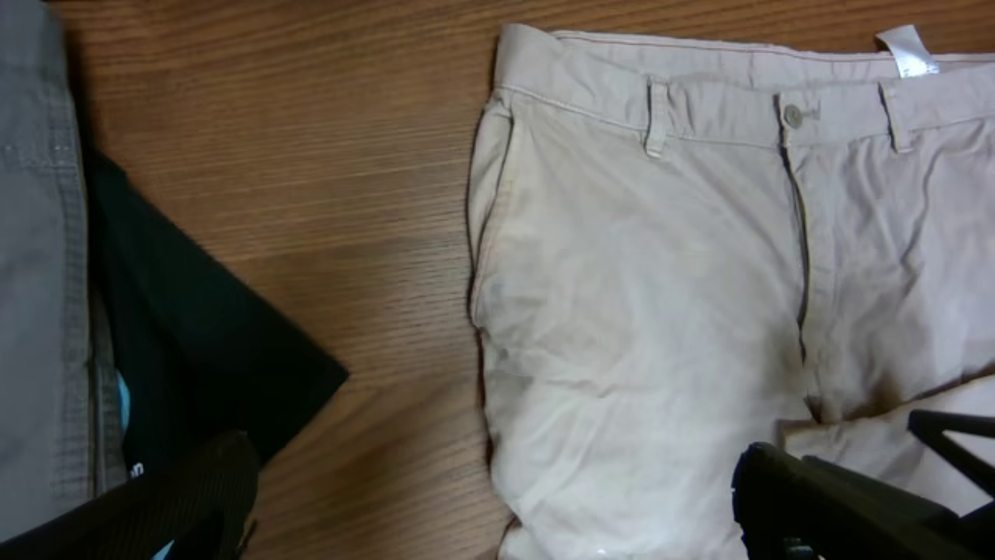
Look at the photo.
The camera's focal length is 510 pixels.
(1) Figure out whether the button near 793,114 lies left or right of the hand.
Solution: right
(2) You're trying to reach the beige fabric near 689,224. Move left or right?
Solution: right
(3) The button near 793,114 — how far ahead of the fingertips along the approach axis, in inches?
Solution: 13
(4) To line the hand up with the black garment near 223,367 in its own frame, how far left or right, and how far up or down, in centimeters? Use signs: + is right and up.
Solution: (-16, -10)
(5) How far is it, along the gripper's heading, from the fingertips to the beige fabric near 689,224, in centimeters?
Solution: 27
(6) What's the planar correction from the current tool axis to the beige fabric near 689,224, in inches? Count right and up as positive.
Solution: (5, -2)
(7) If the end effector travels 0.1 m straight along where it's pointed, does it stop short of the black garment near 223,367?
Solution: Yes.
